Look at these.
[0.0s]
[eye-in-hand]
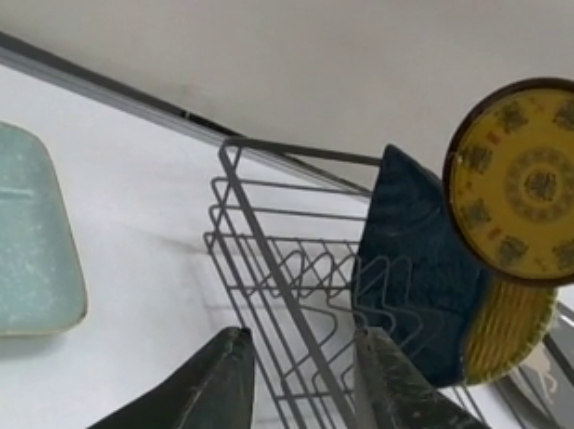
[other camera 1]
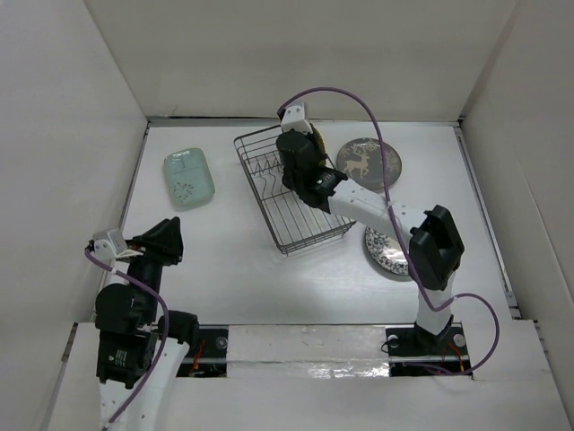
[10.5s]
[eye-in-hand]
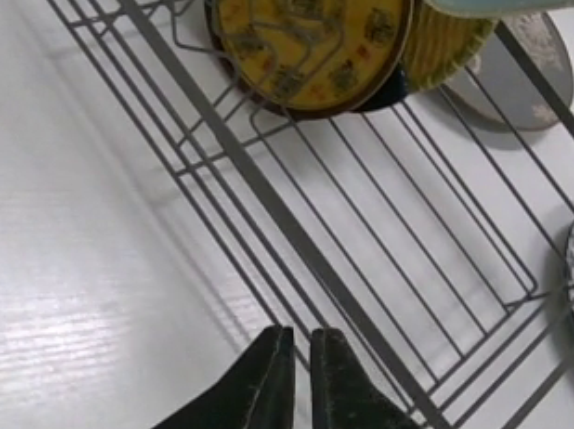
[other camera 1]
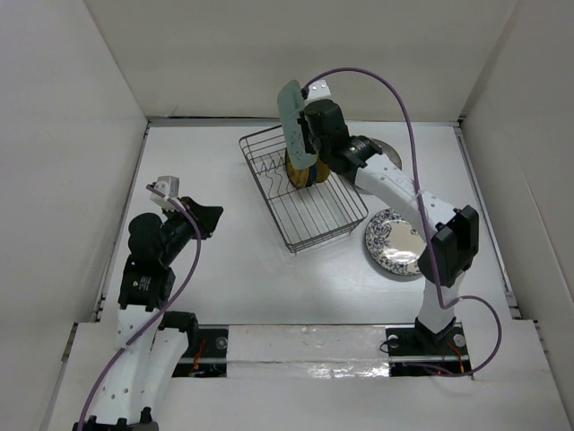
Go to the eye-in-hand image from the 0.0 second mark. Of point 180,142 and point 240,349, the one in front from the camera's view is point 240,349.
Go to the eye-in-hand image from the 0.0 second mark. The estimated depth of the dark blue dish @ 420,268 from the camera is 61 centimeters.
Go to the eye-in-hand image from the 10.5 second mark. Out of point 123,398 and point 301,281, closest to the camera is point 123,398.
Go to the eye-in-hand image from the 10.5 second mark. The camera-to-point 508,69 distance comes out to 67 centimeters.
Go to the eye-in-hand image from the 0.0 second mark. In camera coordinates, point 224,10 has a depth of 74 centimeters.
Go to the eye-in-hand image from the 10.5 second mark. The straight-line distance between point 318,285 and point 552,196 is 27 centimeters.
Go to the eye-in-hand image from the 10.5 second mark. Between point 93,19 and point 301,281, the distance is 21 centimeters.
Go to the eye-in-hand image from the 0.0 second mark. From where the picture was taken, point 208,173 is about 74 centimeters away.
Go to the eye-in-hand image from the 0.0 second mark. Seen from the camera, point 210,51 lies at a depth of 77 centimeters.
